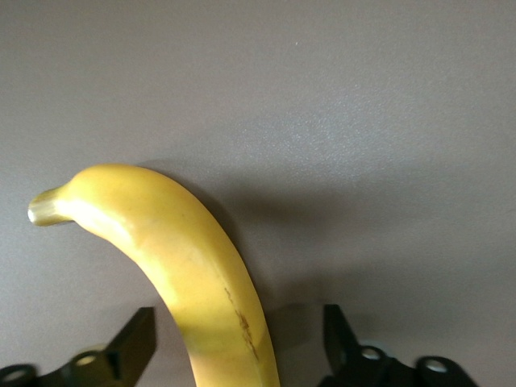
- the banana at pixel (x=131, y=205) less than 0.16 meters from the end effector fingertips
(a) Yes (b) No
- a
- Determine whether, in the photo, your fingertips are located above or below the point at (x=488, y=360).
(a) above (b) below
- a
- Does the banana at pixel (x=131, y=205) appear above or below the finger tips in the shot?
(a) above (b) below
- a
